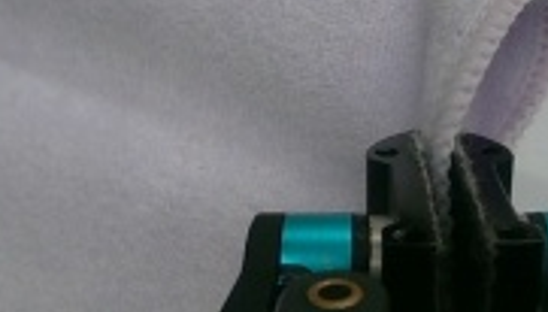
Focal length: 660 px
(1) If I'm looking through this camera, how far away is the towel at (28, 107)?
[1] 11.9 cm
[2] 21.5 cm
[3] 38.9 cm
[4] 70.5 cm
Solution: 2
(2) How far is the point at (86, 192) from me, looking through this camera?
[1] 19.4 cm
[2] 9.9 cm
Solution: 1
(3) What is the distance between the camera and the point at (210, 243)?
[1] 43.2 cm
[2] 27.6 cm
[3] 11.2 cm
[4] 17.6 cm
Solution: 4
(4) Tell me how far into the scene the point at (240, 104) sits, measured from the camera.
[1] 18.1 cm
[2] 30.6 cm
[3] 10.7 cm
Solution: 1
